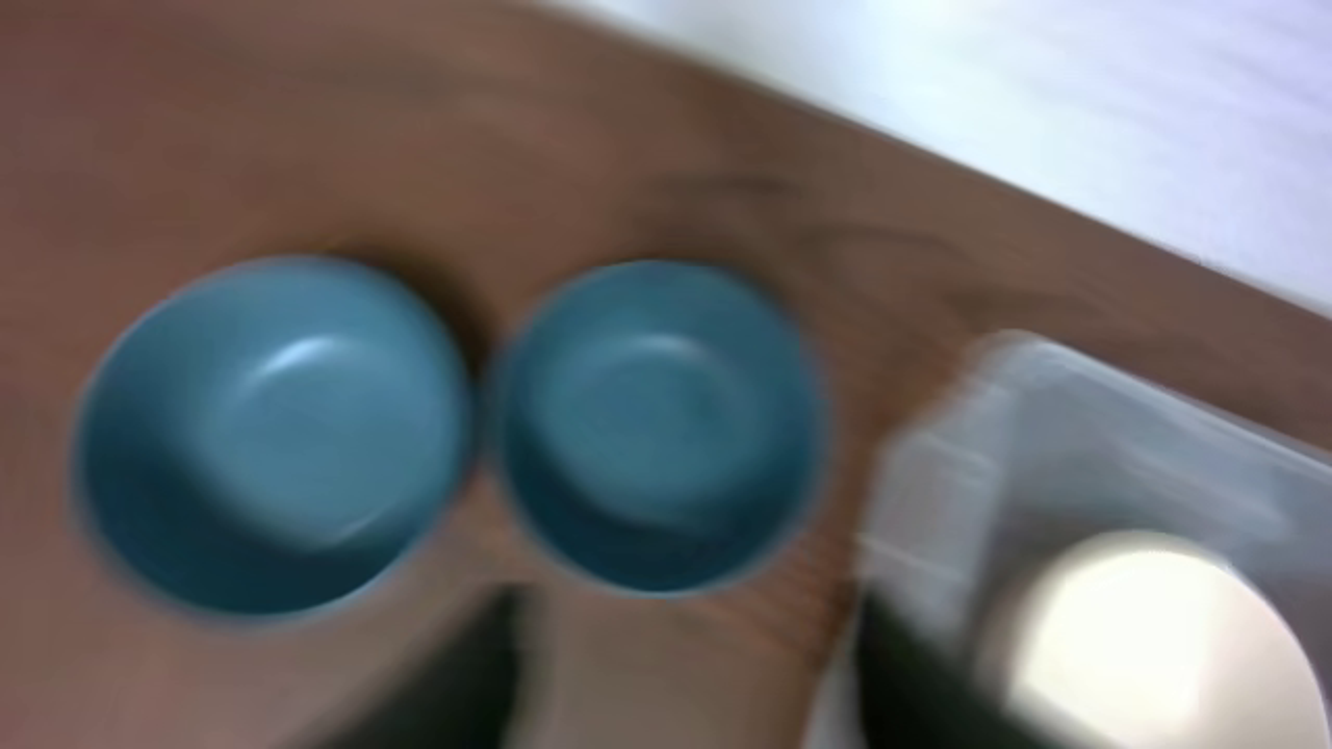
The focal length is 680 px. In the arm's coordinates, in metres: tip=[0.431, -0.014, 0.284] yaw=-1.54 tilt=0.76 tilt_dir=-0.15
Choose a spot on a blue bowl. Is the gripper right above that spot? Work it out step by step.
Blue bowl: pixel (658, 415)
Where the gripper would land: (577, 583)
Gap right in the picture ≈ 0.043 m
Gap up in the picture ≈ 0.097 m
Picture right, in the arm's axes = (cos(yaw), sin(yaw)) = (cos(-1.54), sin(-1.54)) = (0.031, -1.000)
Picture up, in the arm's axes = (-sin(yaw), cos(yaw)) = (1.000, 0.031)
Move = gap right × picture right + gap up × picture up = 0.043 × (0.031, -1.000) + 0.097 × (1.000, 0.031) = (0.098, -0.040) m
New position = tip + move = (0.431, -0.014) + (0.098, -0.040) = (0.529, -0.054) m
Distance to move = √(0.098² + (-0.040)²) = 0.106 m
Lined up (within 0.02 m)? 0.106 ≥ 0.02, so no
